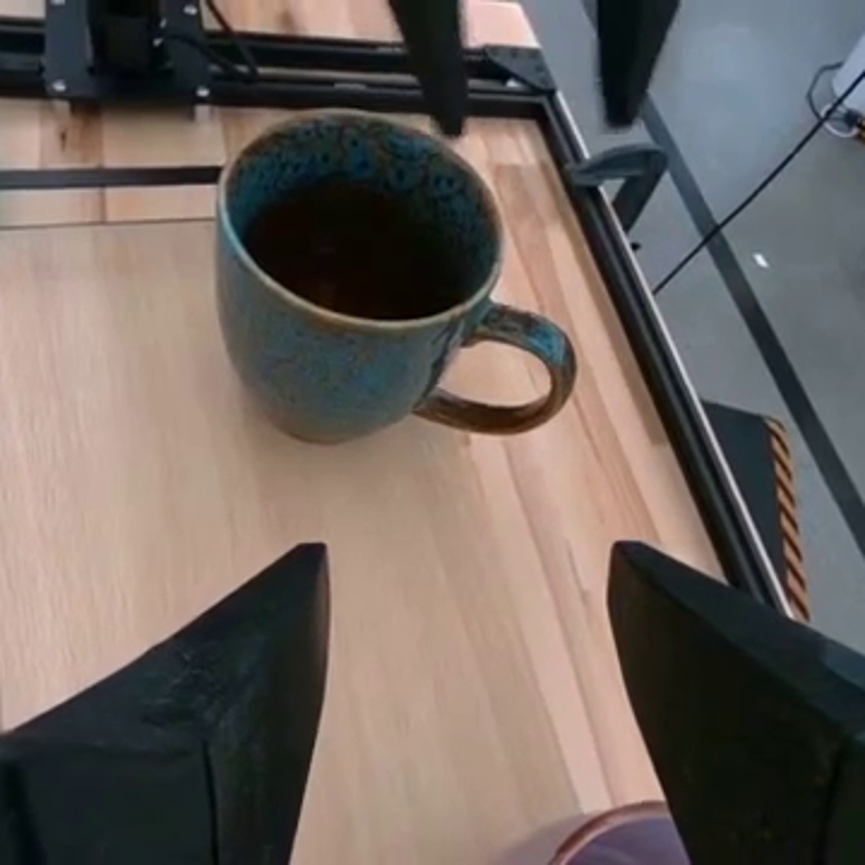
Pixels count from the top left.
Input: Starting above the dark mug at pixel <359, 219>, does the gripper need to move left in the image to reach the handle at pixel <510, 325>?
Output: no
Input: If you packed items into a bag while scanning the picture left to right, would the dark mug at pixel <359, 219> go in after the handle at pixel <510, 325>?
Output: no
